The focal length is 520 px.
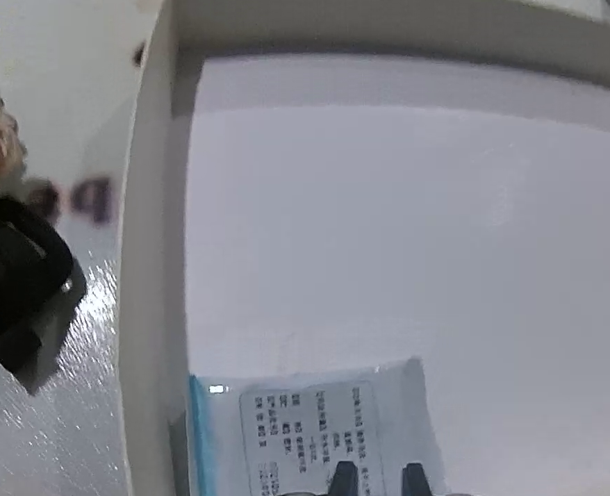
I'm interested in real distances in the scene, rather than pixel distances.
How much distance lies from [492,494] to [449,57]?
252 millimetres

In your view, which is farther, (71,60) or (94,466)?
(71,60)

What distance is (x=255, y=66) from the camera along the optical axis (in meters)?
0.282

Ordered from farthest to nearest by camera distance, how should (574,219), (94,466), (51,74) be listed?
(51,74)
(574,219)
(94,466)

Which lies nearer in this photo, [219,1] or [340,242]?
[340,242]

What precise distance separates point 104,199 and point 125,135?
0.040 metres

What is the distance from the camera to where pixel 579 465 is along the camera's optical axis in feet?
0.628

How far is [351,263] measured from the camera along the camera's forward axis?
0.228m

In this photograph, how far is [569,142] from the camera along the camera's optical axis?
0.282m

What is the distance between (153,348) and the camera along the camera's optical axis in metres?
0.187

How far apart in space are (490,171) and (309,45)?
12.8cm

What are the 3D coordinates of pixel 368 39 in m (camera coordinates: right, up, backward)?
(0.034, 0.127, -0.293)

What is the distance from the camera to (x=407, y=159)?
259 millimetres

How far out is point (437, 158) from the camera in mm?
262

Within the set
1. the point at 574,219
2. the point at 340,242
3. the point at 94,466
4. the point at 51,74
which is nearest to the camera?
the point at 94,466

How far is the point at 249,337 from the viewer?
0.208 m

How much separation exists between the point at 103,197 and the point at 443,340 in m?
0.173

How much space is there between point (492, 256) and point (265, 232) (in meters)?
0.107

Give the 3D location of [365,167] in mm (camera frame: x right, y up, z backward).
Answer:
(29, 40, -254)

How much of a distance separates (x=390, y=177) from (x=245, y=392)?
0.417 feet

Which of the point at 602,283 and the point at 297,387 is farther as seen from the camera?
the point at 602,283

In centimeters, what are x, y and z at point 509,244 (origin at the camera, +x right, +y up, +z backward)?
(10.0, 0.4, -24.1)

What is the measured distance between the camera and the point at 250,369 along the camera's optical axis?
20.2 centimetres
